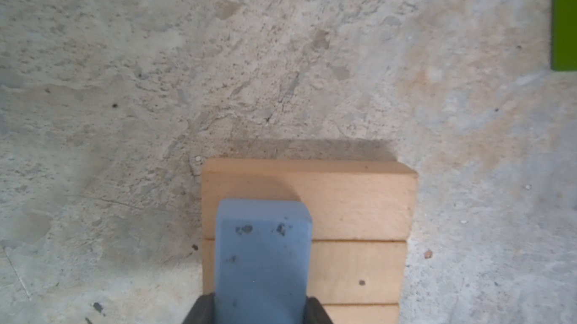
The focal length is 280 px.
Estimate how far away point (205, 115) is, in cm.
10.6
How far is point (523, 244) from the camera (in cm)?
12.1
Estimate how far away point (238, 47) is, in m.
0.101
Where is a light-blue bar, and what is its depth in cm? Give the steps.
Position in the image: (262, 272)
Opposite edges: (214, 290), (306, 293)
Span in the image = √((306 − 214)² + (293 − 290)²) = 92 px
Physical span ≈ 2.8 cm
Distance from the camera = focal length × physical span ÷ span in the image = 280 × 2.8 ÷ 92 = 8.5 cm
